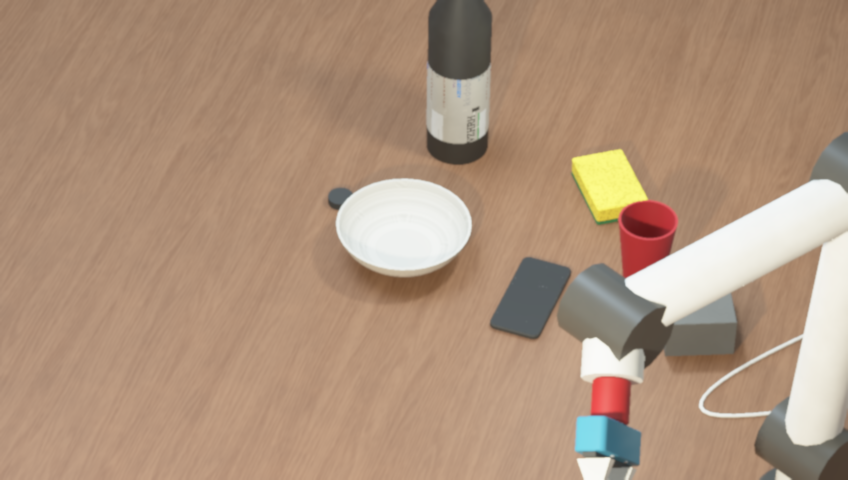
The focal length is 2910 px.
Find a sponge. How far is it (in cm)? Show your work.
Position in the image: (606, 184)
Edges: (583, 196), (632, 171)
Size in the image = sqrt((632 - 583)^2 + (196 - 171)^2) = 55 px
Real size ≈ 7.9 cm
Depth = focal length * real size / size in the image = 2910 * 7.9 / 55 = 418.0 cm
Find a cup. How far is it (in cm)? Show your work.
Position in the image: (645, 235)
Edges: (620, 240), (674, 236)
Size in the image = sqrt((674 - 620)^2 + (240 - 236)^2) = 54 px
Real size ≈ 7.3 cm
Depth = focal length * real size / size in the image = 2910 * 7.3 / 54 = 393.4 cm
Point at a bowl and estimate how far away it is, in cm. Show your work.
Position in the image: (403, 227)
Edges: (337, 228), (470, 228)
Size in the image = 470 - 337 = 133 px
Real size ≈ 18.1 cm
Depth = focal length * real size / size in the image = 2910 * 18.1 / 133 = 396.0 cm
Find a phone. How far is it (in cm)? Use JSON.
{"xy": [530, 298], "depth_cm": 390.1}
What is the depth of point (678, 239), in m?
4.002
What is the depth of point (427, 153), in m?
4.129
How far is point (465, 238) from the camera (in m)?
3.931
